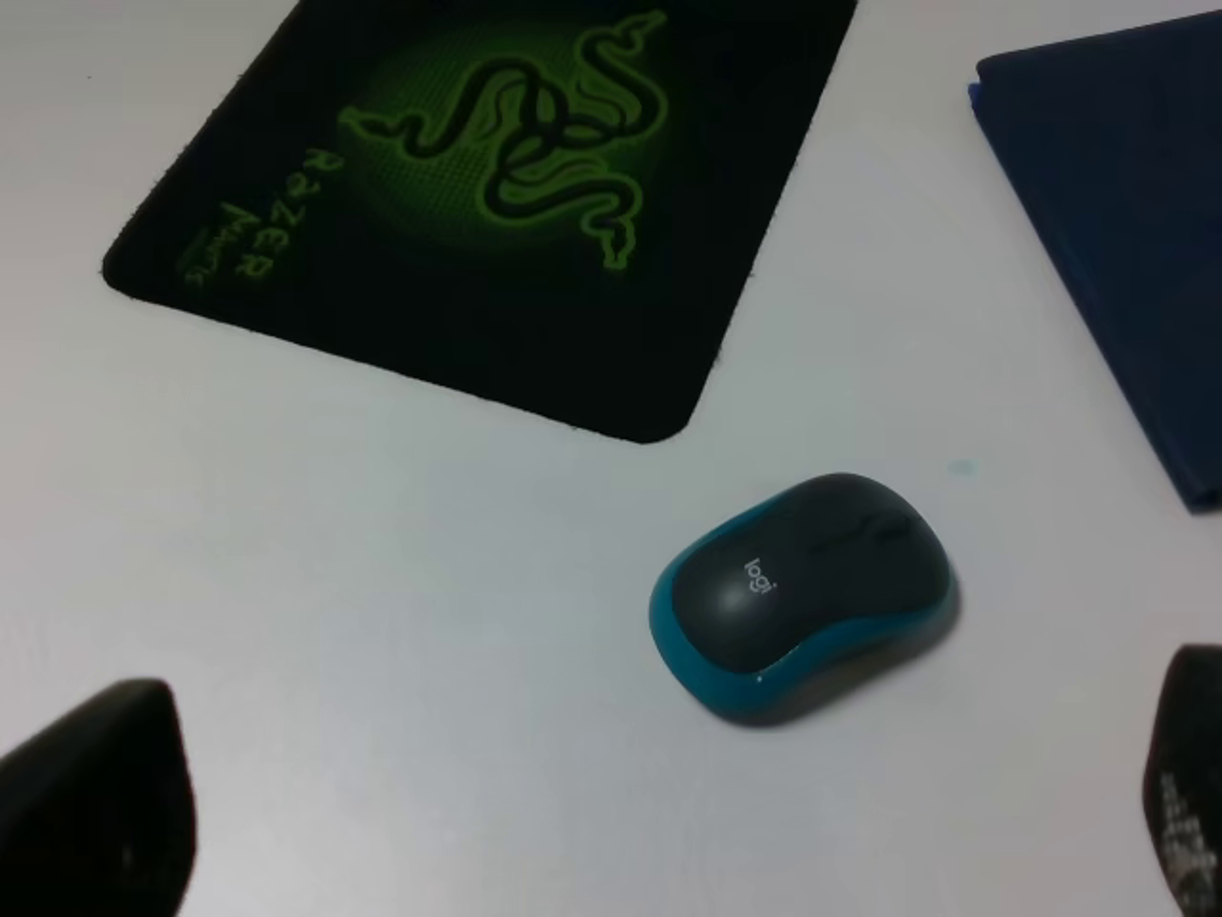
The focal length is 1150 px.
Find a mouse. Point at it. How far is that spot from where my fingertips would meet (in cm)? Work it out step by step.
Where the fingertips would meet: at (653, 748), depth ≈ 12.4 cm
Mouse: at (802, 591), depth ≈ 33.7 cm
Forward = object depth − fingertip depth = 33.7 − 12.4 = 21.3 cm
Right of the fingertips ≈ 4.9 cm
Down from the fingertips ≈ 0.6 cm
Distance = √(forward² + right² + down²) = √(21.3² + 4.9² + 0.6²) = 21.9 cm
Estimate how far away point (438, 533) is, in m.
0.396
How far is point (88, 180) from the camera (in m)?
0.493
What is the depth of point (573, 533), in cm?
39.2
